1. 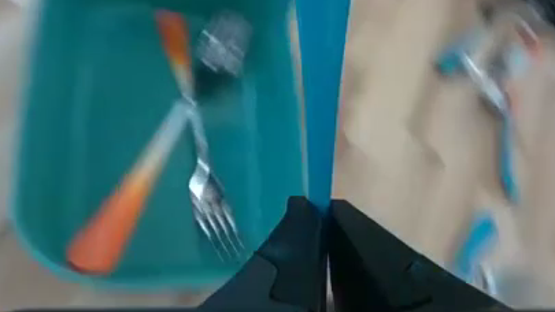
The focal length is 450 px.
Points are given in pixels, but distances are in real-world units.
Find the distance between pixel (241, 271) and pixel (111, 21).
about 26.4 centimetres
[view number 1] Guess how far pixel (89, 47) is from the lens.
about 27.6 centimetres
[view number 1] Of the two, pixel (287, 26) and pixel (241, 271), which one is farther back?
pixel (287, 26)
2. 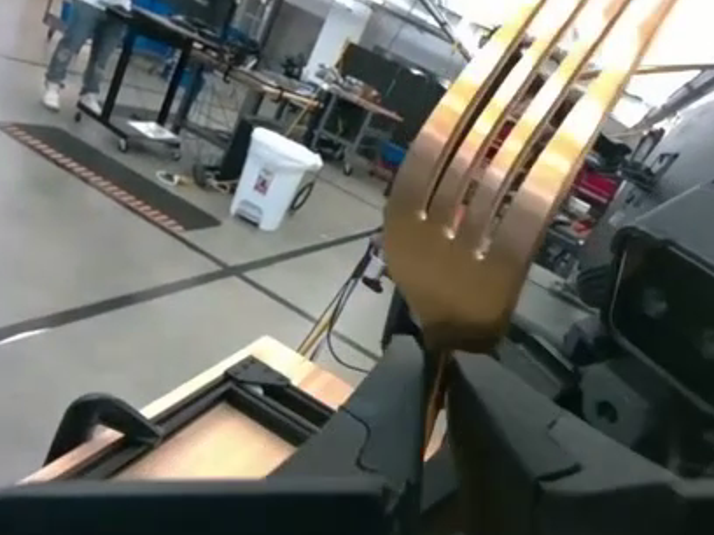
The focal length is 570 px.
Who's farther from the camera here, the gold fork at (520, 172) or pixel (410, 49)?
pixel (410, 49)
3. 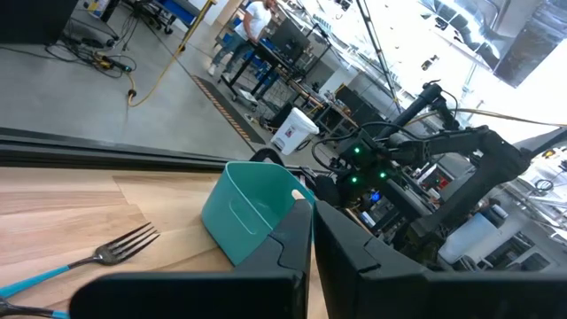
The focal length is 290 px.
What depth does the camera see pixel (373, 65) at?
about 460.2 centimetres
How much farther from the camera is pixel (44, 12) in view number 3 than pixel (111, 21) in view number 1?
163.0 centimetres
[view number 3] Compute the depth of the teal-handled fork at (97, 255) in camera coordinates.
about 24.0 centimetres
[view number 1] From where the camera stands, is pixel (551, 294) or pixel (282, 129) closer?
pixel (282, 129)
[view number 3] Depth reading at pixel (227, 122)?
about 365.0 centimetres
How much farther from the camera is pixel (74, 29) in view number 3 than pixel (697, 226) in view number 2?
248.9 centimetres
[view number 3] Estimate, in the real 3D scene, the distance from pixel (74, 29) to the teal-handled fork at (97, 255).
about 326.8 centimetres
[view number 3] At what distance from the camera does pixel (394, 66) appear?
about 451.5 centimetres
